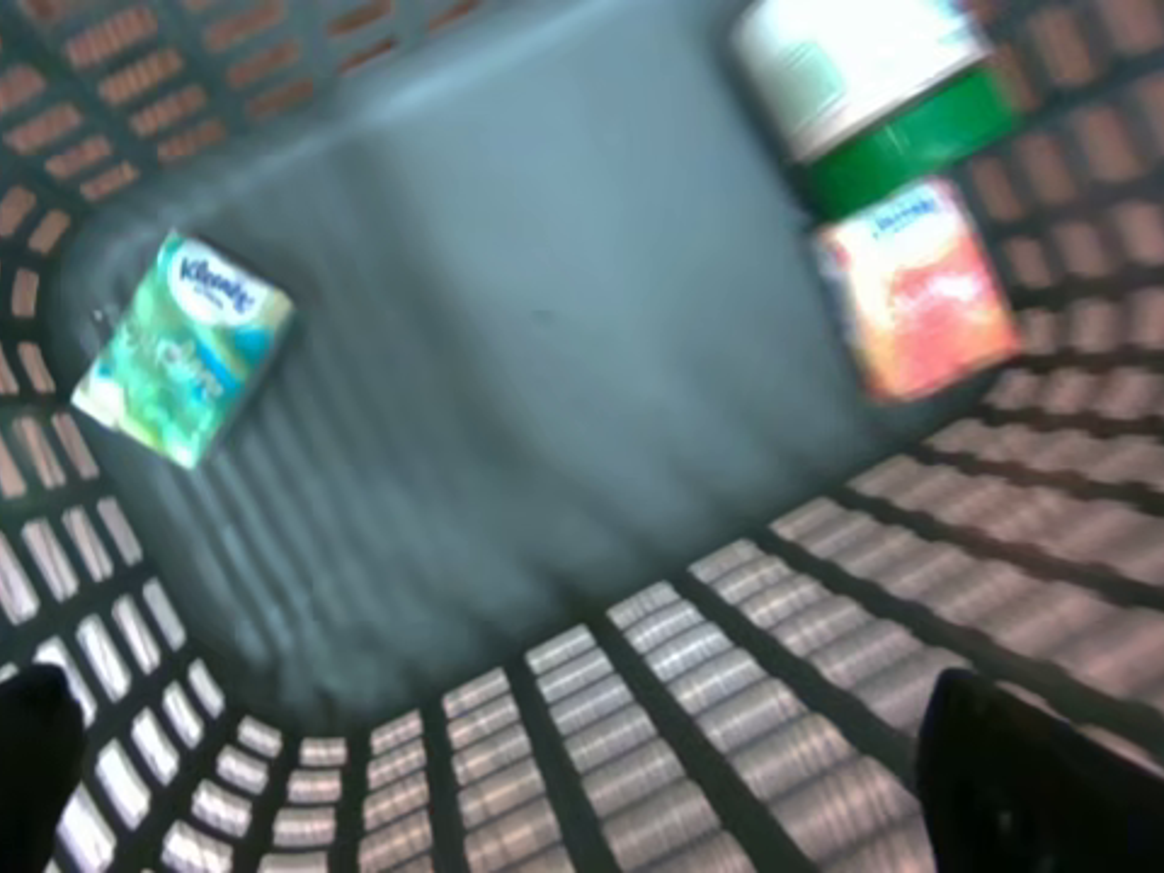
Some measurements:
<question>Could a parallel gripper set to 0.0096 m close around the green ribbed lid? (Y/N)</question>
<answer>N</answer>
